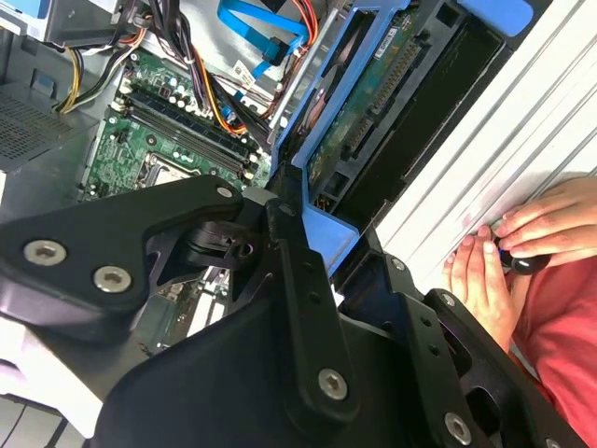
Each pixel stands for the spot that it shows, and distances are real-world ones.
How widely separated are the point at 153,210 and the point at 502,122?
17.07 inches

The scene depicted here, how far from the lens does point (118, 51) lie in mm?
358

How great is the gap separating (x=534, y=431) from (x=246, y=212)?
0.094 meters

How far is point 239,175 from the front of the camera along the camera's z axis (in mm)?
413

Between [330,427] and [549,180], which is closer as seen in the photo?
[330,427]

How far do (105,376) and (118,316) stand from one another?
1.1 centimetres

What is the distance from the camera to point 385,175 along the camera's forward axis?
13.2cm

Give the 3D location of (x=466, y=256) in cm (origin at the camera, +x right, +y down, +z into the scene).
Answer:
(21.9, 4.5, 47.6)

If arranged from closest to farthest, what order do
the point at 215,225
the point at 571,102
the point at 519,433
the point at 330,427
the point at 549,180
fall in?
the point at 330,427 < the point at 519,433 < the point at 215,225 < the point at 571,102 < the point at 549,180

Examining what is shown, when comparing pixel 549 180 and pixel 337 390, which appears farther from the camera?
pixel 549 180

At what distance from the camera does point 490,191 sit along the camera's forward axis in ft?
1.496

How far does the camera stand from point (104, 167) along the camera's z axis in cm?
42.5

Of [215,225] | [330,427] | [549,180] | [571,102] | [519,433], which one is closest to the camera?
[330,427]

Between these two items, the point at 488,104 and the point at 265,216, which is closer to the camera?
the point at 265,216

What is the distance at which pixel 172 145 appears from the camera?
16.14 inches

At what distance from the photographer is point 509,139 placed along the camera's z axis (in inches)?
16.66

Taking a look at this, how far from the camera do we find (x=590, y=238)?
39.7 cm

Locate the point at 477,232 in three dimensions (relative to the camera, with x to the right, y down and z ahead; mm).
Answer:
(236, 15, 482)

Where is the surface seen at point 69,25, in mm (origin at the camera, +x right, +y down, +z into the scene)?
(-153, -132, 246)

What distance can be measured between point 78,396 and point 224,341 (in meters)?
0.026

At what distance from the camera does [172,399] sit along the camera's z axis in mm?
59

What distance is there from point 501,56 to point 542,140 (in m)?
0.383

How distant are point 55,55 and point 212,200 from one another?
387 mm
